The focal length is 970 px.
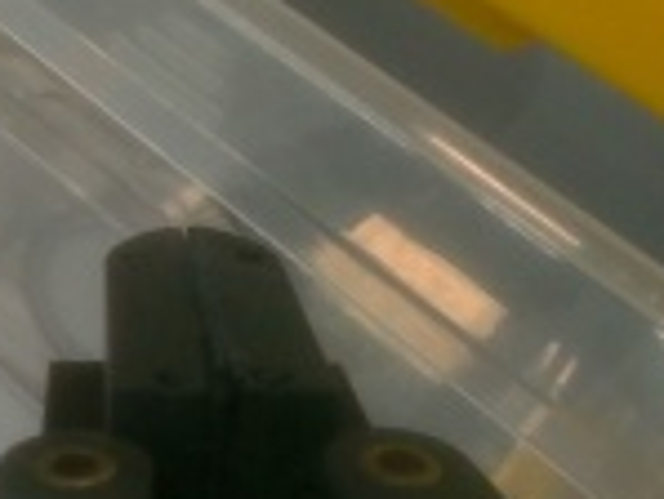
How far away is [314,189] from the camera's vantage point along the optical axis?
85 mm

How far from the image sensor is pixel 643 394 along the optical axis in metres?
0.079

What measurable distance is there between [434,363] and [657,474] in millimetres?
18

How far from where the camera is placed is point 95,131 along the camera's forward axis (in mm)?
103

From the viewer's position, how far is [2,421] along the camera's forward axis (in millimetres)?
165

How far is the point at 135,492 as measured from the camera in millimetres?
67

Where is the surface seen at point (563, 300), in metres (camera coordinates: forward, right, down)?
(0.079, 0.017, 0.004)

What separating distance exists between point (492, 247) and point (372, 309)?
1.4 centimetres

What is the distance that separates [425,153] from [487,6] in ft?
0.094

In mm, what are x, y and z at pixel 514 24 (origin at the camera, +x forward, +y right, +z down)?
(100, 17, -22)

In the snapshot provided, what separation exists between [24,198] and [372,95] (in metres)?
0.055

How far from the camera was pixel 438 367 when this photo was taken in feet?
0.288

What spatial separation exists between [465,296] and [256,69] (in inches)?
1.00

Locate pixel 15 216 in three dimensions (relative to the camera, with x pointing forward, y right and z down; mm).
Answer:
(120, -40, -4)

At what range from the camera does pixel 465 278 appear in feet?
0.271

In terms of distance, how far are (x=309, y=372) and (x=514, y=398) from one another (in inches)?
0.67

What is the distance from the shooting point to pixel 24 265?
0.125 metres

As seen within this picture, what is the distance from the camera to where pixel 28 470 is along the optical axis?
0.068 metres
